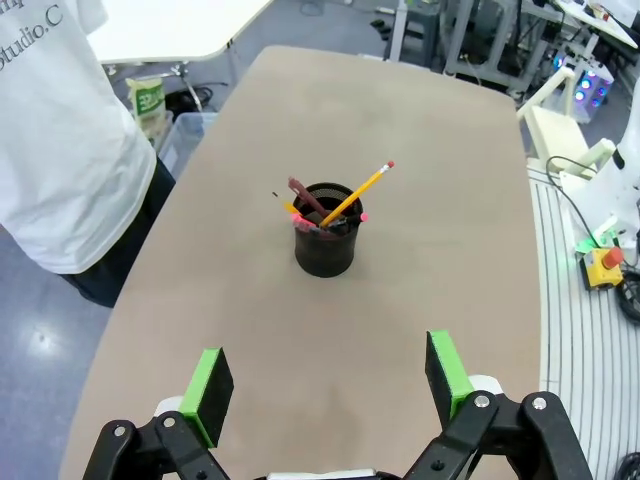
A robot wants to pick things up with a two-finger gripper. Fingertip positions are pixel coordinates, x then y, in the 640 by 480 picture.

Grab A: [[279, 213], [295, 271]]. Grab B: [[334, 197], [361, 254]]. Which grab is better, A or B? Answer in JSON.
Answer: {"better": "B", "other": "off_balance"}

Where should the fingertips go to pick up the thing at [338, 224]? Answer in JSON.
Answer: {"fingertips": [[323, 204], [356, 250]]}

